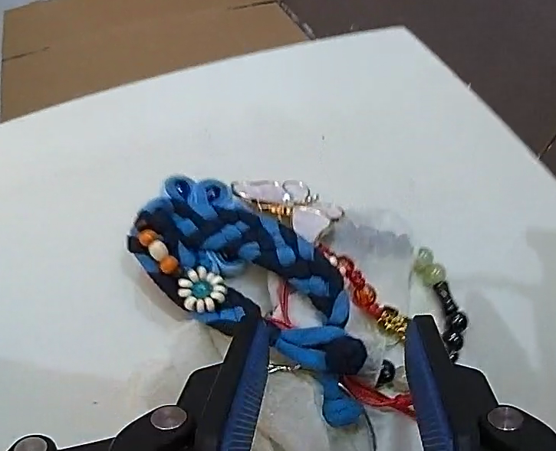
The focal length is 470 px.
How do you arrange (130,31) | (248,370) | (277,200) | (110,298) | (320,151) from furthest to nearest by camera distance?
(130,31), (320,151), (277,200), (110,298), (248,370)

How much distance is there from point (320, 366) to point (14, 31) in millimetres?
1134

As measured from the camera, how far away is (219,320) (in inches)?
5.32

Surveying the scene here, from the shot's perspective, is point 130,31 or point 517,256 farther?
point 130,31

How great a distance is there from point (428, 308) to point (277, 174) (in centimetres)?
7.5

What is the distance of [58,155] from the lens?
176 mm

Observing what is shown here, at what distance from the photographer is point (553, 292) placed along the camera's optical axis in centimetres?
16.2

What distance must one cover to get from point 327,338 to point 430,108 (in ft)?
0.451

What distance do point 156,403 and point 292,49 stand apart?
178mm

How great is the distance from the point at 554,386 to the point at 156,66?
90.0 centimetres

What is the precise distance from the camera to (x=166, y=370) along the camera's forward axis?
136 mm

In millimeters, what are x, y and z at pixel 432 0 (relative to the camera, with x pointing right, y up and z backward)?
(233, 349, -642)

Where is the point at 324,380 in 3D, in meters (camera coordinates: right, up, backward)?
(0.012, -0.045, -0.130)

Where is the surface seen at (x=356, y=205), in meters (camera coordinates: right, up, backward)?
(0.030, 0.007, -0.178)

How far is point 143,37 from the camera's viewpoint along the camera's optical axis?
93.7 centimetres

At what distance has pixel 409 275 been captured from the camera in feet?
0.534

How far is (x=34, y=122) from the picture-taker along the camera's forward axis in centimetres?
18.4

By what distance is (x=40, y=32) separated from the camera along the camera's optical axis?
92.4 cm

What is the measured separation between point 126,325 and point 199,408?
7.5cm

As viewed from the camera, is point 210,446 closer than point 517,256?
Yes

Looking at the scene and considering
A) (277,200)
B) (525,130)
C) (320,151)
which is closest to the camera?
(277,200)

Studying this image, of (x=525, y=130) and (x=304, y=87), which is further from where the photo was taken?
(x=525, y=130)

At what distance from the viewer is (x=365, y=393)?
0.133 meters
